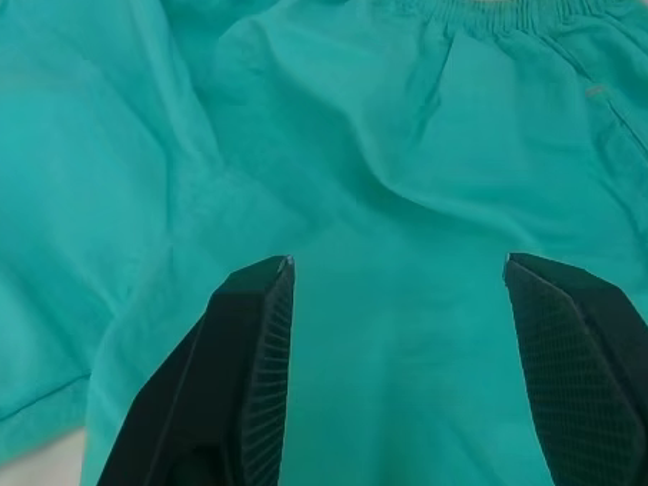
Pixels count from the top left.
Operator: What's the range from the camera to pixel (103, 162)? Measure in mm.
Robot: Approximately 220 millimetres.
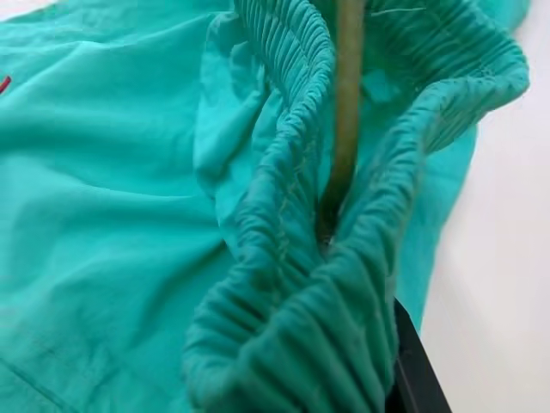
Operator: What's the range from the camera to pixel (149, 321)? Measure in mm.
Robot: Approximately 108 millimetres.
